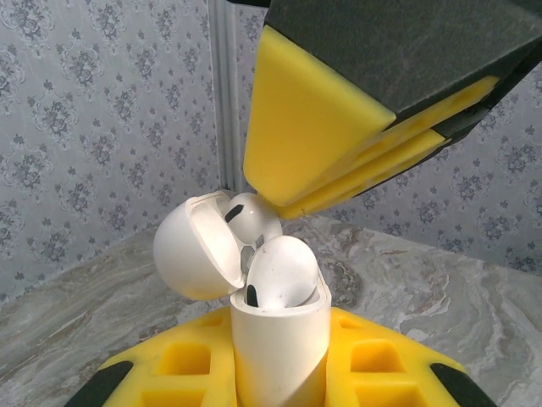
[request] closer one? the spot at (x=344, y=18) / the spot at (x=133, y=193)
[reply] The spot at (x=344, y=18)
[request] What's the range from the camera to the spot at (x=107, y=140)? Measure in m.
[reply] Around 0.566 m
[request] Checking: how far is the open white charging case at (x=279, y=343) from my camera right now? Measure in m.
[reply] Around 0.061 m
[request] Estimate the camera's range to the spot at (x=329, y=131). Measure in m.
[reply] Around 0.069 m
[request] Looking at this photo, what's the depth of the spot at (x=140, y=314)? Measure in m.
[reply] Around 0.447 m
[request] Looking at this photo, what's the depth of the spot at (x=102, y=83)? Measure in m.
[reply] Around 0.538 m
